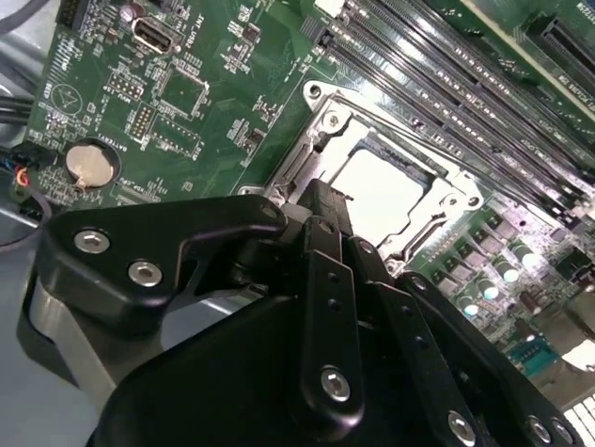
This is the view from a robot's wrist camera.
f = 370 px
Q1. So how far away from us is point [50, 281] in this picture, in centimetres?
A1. 6.7 centimetres.

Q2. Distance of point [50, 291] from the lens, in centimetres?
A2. 6.8 centimetres.

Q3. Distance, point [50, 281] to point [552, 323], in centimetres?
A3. 24.8 centimetres.

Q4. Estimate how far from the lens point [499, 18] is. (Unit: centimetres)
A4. 14.4 centimetres.

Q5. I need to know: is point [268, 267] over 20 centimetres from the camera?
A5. Nope.

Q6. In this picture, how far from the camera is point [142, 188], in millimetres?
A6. 178 millimetres.

